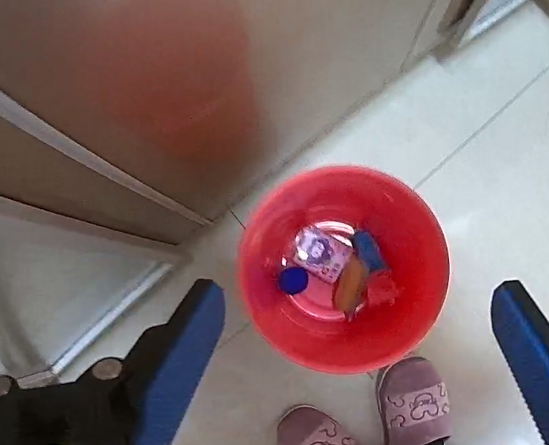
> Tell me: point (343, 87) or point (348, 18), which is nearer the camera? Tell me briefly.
Should be point (348, 18).
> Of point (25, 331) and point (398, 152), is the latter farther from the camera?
Yes
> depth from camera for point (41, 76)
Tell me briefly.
Depth: 6.0 inches.
